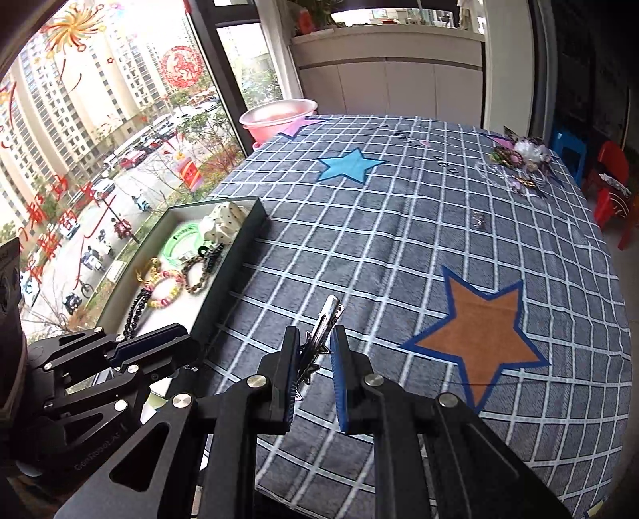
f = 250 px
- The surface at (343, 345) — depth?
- Roughly 10.4 cm from the viewpoint.
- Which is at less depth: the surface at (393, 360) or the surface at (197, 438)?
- The surface at (197, 438), I think.
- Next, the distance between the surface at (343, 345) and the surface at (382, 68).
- They're about 154.6 cm apart.
